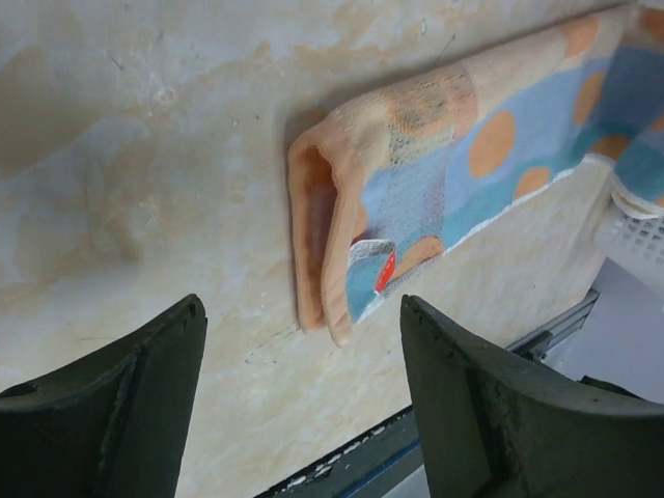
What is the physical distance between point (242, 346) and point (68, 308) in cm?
8.7

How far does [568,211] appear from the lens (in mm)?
474

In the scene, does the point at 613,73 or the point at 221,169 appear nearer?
the point at 221,169

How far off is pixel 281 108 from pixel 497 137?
0.162m

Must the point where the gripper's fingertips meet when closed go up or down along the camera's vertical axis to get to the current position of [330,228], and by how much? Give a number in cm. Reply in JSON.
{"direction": "up", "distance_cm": 2.8}

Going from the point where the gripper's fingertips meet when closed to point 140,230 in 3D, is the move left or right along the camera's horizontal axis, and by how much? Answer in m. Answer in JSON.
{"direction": "left", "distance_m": 0.055}

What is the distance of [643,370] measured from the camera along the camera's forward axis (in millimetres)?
779

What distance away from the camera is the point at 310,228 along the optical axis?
0.648 ft

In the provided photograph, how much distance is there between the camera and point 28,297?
0.132 meters

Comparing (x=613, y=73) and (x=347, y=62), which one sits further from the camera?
(x=613, y=73)

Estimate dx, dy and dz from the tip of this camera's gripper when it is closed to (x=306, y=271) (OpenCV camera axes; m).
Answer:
(-0.002, -0.009, 0.060)

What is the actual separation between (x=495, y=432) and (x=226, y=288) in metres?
0.133

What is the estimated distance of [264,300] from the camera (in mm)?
209

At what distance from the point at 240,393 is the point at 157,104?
153 millimetres

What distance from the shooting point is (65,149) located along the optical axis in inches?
4.77

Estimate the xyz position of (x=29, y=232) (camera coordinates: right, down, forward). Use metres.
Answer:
(-0.088, -0.005, 0.124)

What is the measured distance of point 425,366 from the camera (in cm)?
12.1

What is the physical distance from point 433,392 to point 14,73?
13.2cm

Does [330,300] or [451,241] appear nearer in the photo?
[330,300]

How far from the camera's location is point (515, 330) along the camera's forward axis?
54.5 cm

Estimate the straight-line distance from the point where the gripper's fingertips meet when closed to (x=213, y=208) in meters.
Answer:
0.051

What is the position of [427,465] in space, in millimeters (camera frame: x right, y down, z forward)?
(25, 57, 120)

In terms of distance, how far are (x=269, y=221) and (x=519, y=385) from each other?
5.10 inches

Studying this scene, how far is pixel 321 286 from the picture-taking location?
0.212 metres

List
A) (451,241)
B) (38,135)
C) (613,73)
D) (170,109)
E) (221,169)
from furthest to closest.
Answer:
(613,73) → (451,241) → (221,169) → (170,109) → (38,135)

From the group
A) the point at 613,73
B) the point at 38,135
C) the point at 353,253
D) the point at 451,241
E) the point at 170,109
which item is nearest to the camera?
the point at 38,135

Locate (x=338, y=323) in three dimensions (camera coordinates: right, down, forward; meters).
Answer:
(0.003, 0.038, 0.228)
